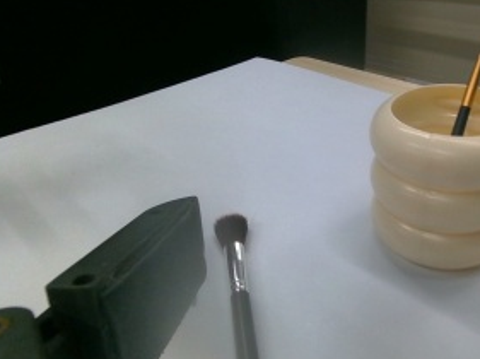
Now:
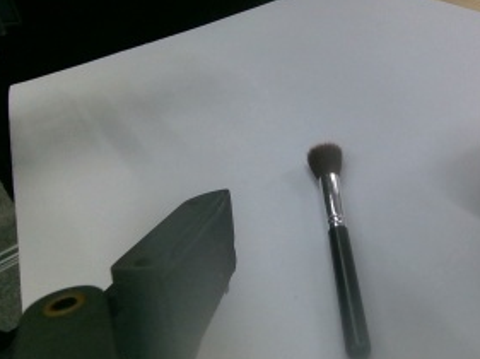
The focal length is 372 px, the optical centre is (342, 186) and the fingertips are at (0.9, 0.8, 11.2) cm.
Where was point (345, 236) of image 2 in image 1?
[246, 300]
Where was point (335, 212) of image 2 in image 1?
[237, 278]
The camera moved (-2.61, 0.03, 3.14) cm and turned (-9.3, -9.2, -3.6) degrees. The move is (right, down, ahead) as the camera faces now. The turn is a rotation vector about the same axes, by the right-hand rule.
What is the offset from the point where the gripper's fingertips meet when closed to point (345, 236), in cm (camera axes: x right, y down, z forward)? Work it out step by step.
In image 1: (246, 300)
Lens distortion: small
Corrected for the turn = (246, 300) rotated by (9.3, 9.2, 3.6) degrees = (305, 230)
Parallax in x = 305 - 345 = -40 px
Pixels from centre = 305 - 342 = -37 px
Depth = (focal length · move right - pixels from centre · move ahead) / parallax = (372 · (-2.61) - (-37) · 3.14) / (-40) = (-970.92 - (-116.18)) / (-40) = -854.74 / (-40) = 21.4 cm
Right of the camera = (x - centre x) · depth / focal length = (345 - 342) · 21.4 / 372 = 0.2 cm
Down from the camera = (y - centre y) · depth / focal length = (236 - 186) · 21.4 / 372 = 2.9 cm
Offset = (right, down, depth) - fingertips = (0.2, 2.9, 21.4) - (0.9, 0.8, 11.2) = (-0.7, 2.1, 10.2) cm
Between the fingers? no
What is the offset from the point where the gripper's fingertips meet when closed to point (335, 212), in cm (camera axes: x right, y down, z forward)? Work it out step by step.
In image 1: (237, 278)
Lens distortion: small
Corrected for the turn = (237, 278) rotated by (9.3, 9.2, 3.6) degrees = (298, 209)
Parallax in x = 298 - 335 = -37 px
Pixels from centre = 298 - 342 = -44 px
Depth = (focal length · move right - pixels from centre · move ahead) / parallax = (372 · (-2.61) - (-44) · 3.14) / (-37) = (-970.92 - (-138.16)) / (-37) = -832.76 / (-37) = 22.5 cm
Right of the camera = (x - centre x) · depth / focal length = (335 - 342) · 22.5 / 372 = -0.4 cm
Down from the camera = (y - centre y) · depth / focal length = (212 - 186) · 22.5 / 372 = 1.6 cm
Offset = (right, down, depth) - fingertips = (-0.4, 1.6, 22.5) - (0.9, 0.8, 11.2) = (-1.3, 0.8, 11.3) cm
Between the fingers? no
